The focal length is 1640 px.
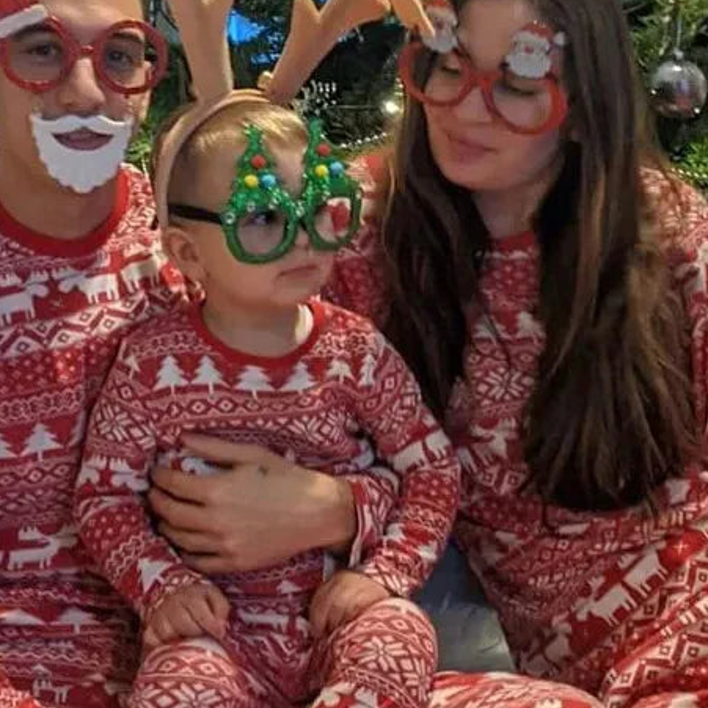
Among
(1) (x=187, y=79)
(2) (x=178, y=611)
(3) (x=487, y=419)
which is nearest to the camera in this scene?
(2) (x=178, y=611)

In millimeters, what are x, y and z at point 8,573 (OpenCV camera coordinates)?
(-320, 204, 1501)

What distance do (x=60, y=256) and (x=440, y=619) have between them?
2.95 ft

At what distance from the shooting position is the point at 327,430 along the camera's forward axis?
1.53 m

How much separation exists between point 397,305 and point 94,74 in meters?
0.40

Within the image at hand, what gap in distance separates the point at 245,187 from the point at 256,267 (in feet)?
0.23

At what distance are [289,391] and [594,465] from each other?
33cm

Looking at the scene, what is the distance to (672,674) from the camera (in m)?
1.57

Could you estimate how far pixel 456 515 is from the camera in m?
1.69

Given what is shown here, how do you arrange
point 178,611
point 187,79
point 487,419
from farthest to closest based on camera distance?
point 187,79, point 487,419, point 178,611

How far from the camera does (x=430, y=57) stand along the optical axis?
1686 mm

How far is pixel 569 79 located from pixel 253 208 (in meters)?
0.39

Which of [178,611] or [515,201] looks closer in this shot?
[178,611]

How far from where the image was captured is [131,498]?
1480mm

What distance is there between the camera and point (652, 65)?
7.10 feet

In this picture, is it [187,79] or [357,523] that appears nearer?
[357,523]

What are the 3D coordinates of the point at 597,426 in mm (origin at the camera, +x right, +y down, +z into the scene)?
(238, 71, 1623)

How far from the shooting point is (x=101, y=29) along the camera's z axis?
150cm

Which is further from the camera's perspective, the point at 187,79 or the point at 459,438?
the point at 187,79

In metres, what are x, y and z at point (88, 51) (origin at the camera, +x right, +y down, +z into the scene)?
(-0.24, -0.27, 1.49)

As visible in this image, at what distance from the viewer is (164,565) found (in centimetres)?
145

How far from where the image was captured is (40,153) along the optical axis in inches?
57.5

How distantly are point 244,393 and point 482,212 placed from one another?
38cm
